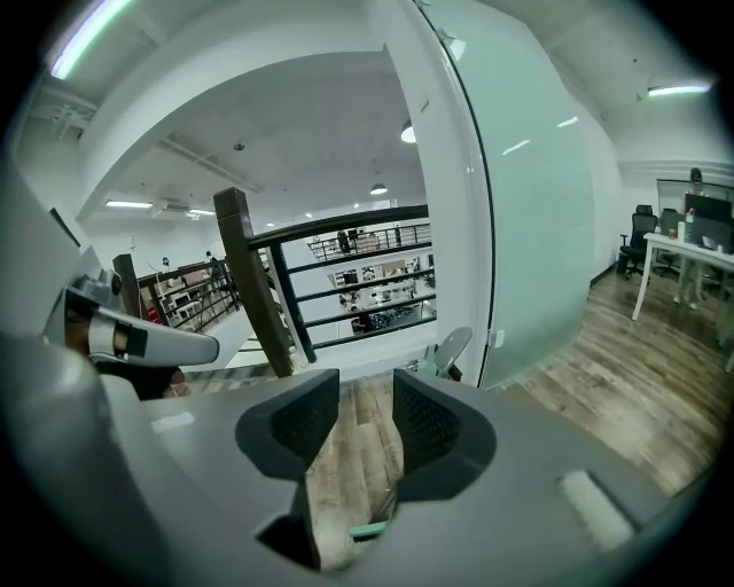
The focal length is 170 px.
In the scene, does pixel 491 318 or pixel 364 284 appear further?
pixel 364 284

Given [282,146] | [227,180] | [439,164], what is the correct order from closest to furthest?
[439,164] < [282,146] < [227,180]

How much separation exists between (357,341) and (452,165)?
1113mm

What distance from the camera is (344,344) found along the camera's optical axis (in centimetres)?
114.5

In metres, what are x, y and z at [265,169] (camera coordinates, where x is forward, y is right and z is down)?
(3.660, -2.708, -3.141)

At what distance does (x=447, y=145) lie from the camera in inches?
21.25

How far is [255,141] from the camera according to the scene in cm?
279.6

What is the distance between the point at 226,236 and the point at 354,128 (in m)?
4.07

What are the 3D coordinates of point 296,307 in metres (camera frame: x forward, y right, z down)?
(1.018, -0.441, 0.122)

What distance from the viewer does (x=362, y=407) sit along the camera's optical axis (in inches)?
32.88

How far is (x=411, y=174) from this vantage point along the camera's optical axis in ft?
14.74

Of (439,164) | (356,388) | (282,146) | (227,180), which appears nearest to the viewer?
(439,164)

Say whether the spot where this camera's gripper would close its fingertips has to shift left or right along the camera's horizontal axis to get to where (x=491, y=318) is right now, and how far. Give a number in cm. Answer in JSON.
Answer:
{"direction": "right", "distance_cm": 52.9}

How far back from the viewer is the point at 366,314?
3.670ft

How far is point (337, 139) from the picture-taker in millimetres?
3310

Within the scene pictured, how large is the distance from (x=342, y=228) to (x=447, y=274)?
0.61 m

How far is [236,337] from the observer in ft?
7.66

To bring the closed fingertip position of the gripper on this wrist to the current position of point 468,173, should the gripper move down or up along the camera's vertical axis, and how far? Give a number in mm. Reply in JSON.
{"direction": "up", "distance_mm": 470}

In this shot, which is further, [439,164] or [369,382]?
[369,382]

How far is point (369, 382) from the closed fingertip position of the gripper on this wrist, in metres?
1.05

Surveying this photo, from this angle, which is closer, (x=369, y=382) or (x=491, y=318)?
(x=491, y=318)

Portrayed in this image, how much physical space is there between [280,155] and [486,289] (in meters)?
5.05

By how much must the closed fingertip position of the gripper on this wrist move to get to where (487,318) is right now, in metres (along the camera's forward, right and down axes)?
(0.534, 0.511, 0.074)

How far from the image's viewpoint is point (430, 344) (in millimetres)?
1108

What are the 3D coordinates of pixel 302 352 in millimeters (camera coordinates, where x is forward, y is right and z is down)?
(1092, -446, 438)

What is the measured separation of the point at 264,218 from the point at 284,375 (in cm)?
522.0

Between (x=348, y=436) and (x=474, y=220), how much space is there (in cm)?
109.0
